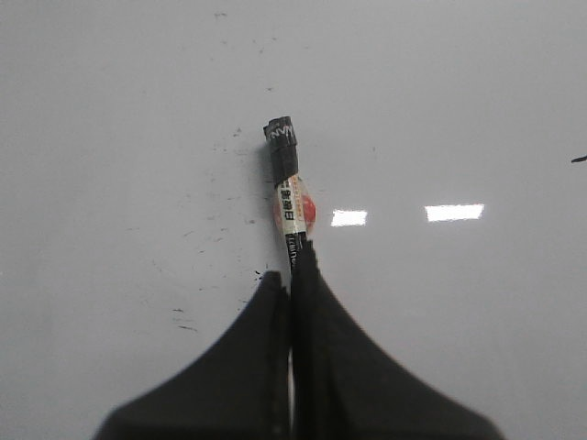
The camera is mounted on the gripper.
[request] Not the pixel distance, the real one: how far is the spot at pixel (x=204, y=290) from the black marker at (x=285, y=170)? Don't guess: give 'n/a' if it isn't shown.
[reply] 10.6cm
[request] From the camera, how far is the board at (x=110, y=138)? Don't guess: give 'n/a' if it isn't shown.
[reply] 33.8cm
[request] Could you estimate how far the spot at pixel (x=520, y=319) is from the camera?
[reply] 31.7cm
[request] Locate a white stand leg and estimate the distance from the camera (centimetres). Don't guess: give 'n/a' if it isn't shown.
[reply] n/a
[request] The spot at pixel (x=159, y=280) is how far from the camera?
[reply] 32.7cm
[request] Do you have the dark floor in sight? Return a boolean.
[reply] False
